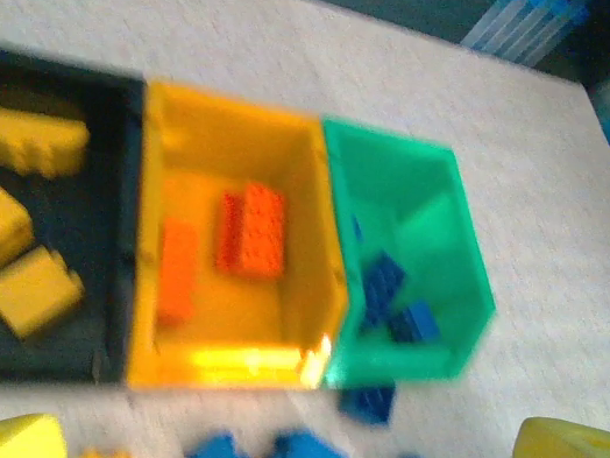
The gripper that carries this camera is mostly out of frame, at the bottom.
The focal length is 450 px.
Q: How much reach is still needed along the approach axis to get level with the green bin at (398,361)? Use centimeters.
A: About 19 cm.
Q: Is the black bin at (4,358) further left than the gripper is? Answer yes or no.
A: Yes.
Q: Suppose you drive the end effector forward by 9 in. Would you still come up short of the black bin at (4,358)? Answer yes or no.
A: No.
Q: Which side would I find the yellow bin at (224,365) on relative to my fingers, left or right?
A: Left.
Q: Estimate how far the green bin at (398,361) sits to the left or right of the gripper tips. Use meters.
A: Right: 0.08 m.
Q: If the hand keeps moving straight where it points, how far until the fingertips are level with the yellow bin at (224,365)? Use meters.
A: About 0.15 m.
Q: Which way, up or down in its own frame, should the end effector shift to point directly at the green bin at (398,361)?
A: Down.
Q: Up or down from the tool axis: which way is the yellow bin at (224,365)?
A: Down.
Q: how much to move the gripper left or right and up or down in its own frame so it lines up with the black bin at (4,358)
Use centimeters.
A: Left: 14 cm, then down: 7 cm.
